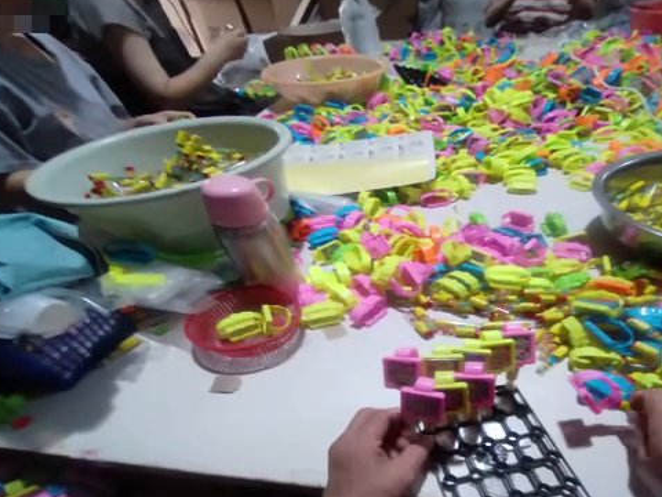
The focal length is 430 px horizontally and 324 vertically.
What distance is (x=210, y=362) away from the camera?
21.36 inches

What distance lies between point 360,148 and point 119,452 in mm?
789

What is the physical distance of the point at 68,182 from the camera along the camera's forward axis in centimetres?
73.4

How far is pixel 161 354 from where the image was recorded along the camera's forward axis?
0.568m

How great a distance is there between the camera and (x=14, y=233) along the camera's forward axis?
48.4 centimetres

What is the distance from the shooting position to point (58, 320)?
439mm

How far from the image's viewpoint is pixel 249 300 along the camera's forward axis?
2.077 feet

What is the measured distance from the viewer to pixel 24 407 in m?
0.512

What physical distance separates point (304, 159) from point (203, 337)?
0.553 meters

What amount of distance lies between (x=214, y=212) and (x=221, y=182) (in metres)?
0.043

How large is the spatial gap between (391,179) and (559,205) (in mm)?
314

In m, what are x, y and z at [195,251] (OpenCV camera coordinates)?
(-0.181, 0.015, 0.666)

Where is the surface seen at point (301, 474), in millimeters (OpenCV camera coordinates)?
(-32, 284, 371)

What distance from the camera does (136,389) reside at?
51.9cm

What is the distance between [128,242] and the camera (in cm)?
64.4

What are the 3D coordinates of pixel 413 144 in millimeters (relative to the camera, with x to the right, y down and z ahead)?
(169, -254, 920)
